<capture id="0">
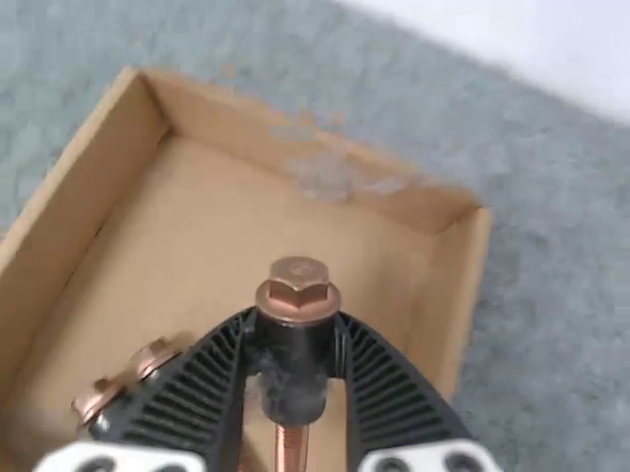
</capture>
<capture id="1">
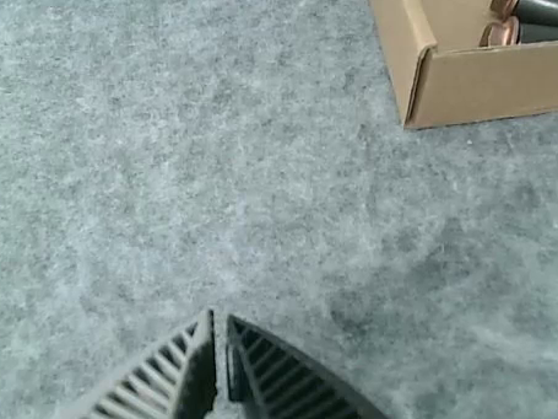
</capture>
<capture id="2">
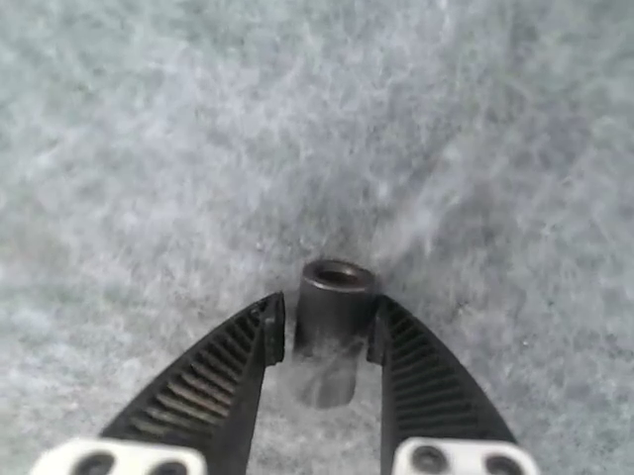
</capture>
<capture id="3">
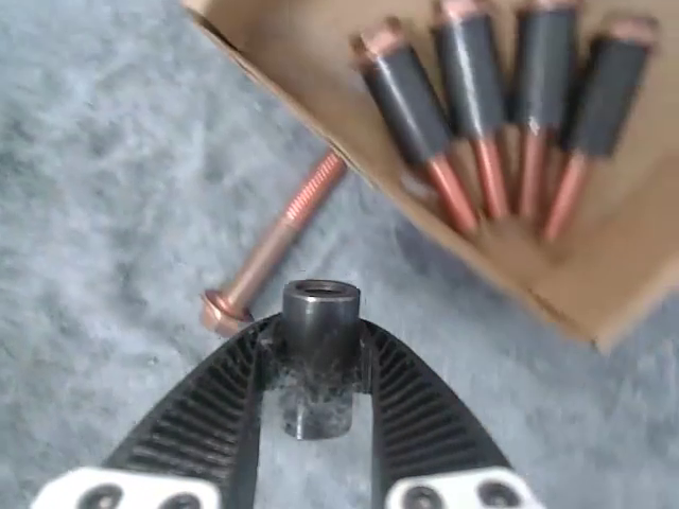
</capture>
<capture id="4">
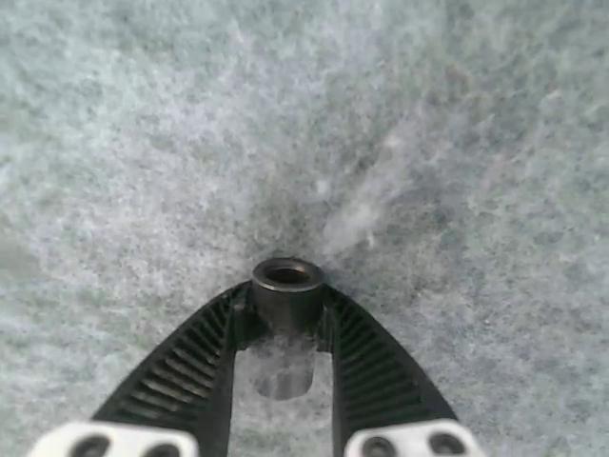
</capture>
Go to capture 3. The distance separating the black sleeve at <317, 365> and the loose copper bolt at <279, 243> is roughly 7 cm.
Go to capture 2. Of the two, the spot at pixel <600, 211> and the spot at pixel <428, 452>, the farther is the spot at pixel <600, 211>.
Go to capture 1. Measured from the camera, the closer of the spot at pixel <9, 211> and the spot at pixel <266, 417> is the spot at pixel <266, 417>.
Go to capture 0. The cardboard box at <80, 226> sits 18 cm from the camera.
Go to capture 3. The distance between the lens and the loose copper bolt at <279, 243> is 17 cm.
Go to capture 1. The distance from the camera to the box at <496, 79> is 18 cm.
